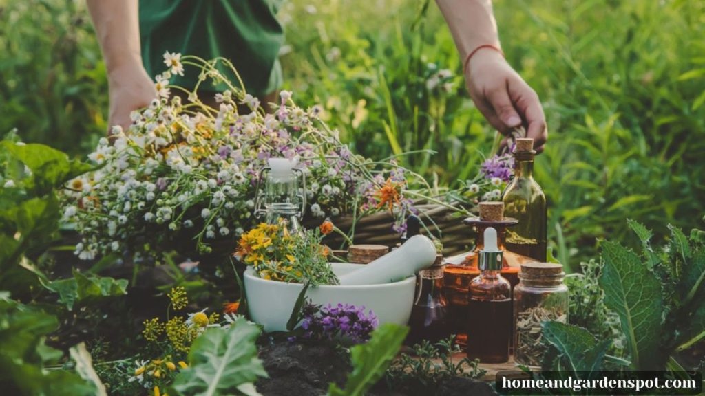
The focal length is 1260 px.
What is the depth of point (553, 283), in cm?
125.5
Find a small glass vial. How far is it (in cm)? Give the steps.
Location: (490, 307)
Edges: (489, 362), (490, 227)
Span in the image = sqrt((490 - 489)^2 + (362 - 227)^2) = 135 px
Actual span: about 13.5 cm
Depth = focal length * actual span / span in the image = 1260 * 13.5 / 135 = 126.0 cm
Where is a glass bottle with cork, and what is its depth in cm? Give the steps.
Location: (471, 269)
Edges: (450, 332), (502, 203)
Span in the image = sqrt((502 - 450)^2 + (332 - 203)^2) = 139 px
Actual span: about 14.5 cm
Depth = focal length * actual span / span in the image = 1260 * 14.5 / 139 = 131.4 cm
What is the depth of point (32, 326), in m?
1.052
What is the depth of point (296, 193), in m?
1.326
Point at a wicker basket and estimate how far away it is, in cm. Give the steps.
Location: (389, 237)
Edges: (304, 226), (474, 232)
Span in the image = sqrt((474 - 304)^2 + (232 - 226)^2) = 170 px
Actual span: about 19.2 cm
Depth = focal length * actual span / span in the image = 1260 * 19.2 / 170 = 142.3 cm
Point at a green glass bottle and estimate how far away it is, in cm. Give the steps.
Location: (526, 205)
Edges: (522, 138), (529, 256)
Span in the image = sqrt((529 - 522)^2 + (256 - 138)^2) = 118 px
Actual span: about 12.8 cm
Depth = focal length * actual span / span in the image = 1260 * 12.8 / 118 = 136.7 cm
